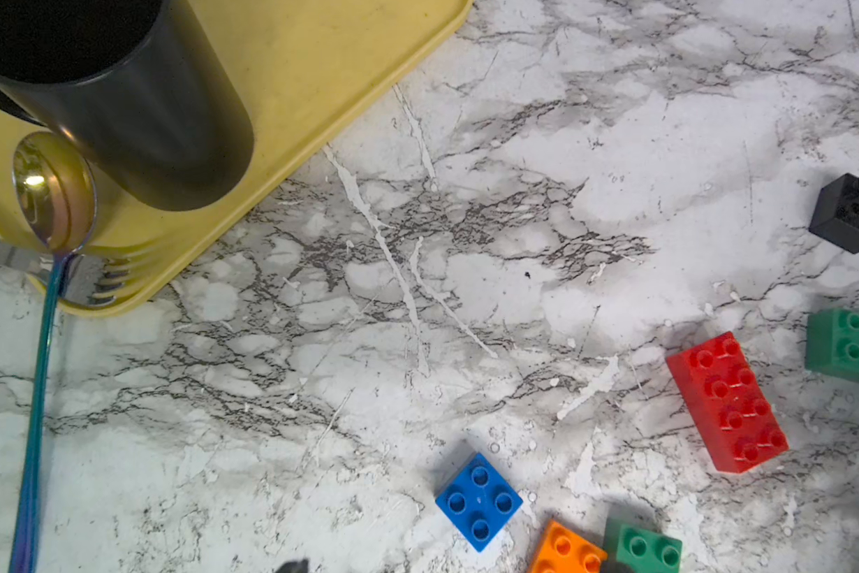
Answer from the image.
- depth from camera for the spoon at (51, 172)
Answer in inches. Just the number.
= 9
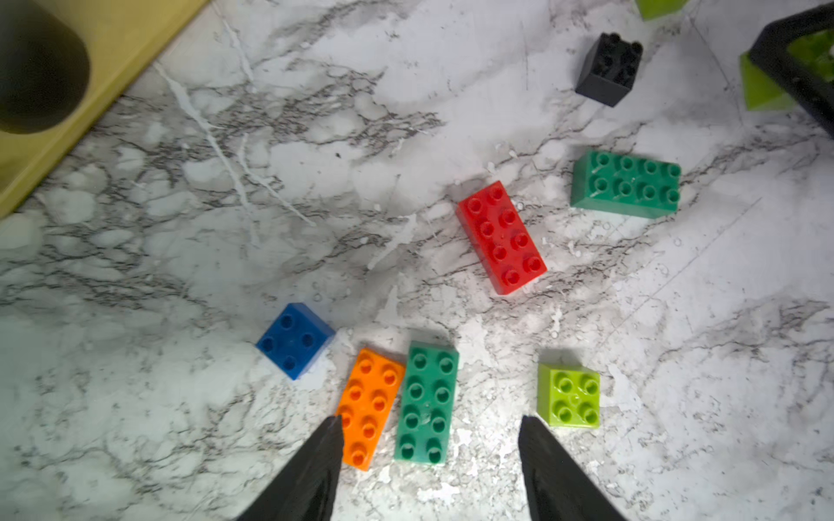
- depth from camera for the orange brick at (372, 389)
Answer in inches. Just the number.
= 7
